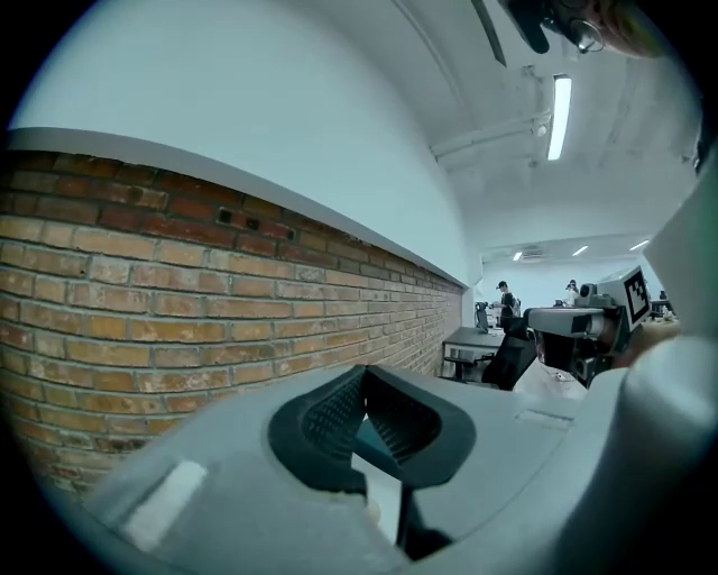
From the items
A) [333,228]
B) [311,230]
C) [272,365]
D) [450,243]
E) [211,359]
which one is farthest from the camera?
[450,243]

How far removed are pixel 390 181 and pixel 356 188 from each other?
0.287m

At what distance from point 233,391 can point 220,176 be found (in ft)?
1.681

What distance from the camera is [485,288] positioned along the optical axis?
4.558m

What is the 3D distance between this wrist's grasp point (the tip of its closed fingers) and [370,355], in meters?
0.695

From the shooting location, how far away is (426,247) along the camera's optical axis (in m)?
0.978

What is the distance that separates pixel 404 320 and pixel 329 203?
2.645 feet

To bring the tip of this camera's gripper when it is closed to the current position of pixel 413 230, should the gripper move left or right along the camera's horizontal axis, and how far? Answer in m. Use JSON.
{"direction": "right", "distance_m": 0.270}

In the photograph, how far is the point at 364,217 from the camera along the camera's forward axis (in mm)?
544

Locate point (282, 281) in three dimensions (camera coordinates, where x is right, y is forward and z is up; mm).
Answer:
(-227, 466, 12)

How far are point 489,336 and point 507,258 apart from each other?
13.935ft

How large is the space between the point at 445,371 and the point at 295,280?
1.966m

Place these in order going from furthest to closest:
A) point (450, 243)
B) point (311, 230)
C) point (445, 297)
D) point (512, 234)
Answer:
point (512, 234), point (445, 297), point (450, 243), point (311, 230)

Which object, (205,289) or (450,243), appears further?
(450,243)

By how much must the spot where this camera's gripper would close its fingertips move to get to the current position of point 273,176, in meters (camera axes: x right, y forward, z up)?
(-0.201, 0.203, 0.294)

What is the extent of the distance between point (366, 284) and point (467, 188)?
9.341ft

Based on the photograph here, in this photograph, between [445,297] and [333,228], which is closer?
[333,228]

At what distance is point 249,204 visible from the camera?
1.286 ft

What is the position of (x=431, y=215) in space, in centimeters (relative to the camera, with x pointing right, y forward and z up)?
(51.3, 112.3, 50.9)

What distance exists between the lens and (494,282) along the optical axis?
4443 millimetres

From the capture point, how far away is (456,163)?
1.843m

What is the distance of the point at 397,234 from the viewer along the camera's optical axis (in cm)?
71.0

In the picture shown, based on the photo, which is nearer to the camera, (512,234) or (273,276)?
(273,276)

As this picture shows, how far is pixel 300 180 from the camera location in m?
0.365

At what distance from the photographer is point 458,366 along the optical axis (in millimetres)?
1344

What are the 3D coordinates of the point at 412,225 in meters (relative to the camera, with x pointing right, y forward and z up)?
(0.270, 0.836, 0.315)

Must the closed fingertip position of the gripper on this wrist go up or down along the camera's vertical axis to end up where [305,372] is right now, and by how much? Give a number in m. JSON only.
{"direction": "down", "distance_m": 0.228}
